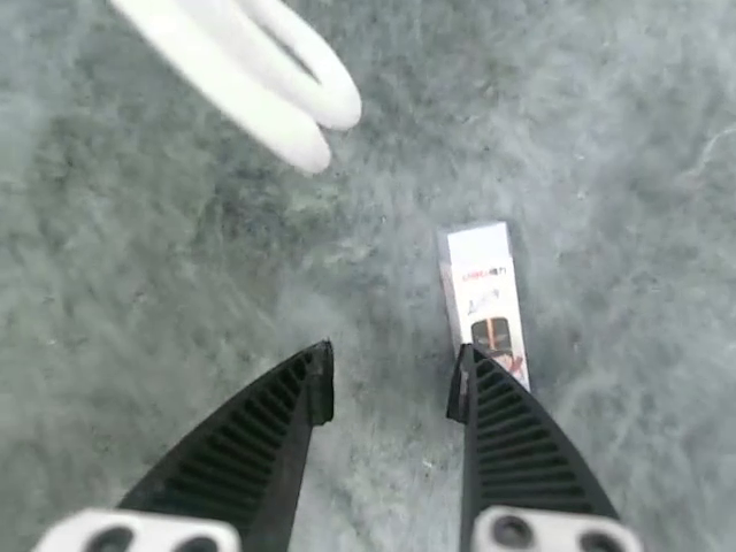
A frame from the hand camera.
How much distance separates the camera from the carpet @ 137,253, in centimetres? ~14.4 centimetres
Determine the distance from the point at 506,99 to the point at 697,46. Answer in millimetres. ~59 millimetres
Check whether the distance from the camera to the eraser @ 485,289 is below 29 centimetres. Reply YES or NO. YES
